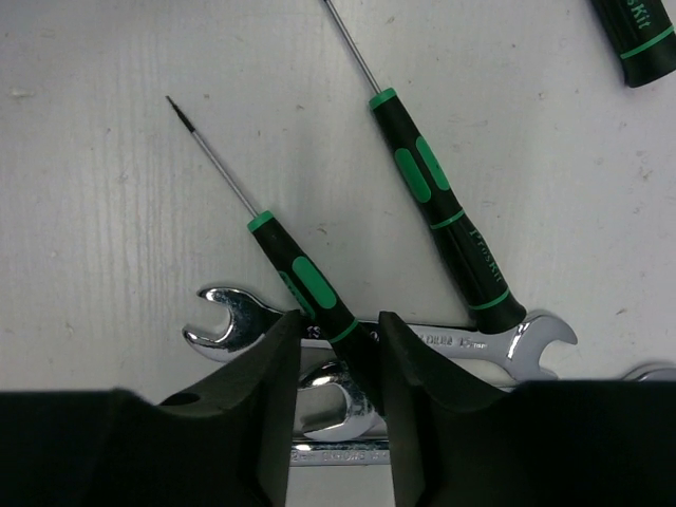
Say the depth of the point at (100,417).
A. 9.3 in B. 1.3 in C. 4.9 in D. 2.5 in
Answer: B
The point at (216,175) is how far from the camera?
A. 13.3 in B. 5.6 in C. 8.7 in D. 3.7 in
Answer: B
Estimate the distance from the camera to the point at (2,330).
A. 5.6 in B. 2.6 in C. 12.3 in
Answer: A
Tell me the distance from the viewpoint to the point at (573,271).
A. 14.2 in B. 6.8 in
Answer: B
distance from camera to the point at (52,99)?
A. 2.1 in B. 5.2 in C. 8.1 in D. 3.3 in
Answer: B
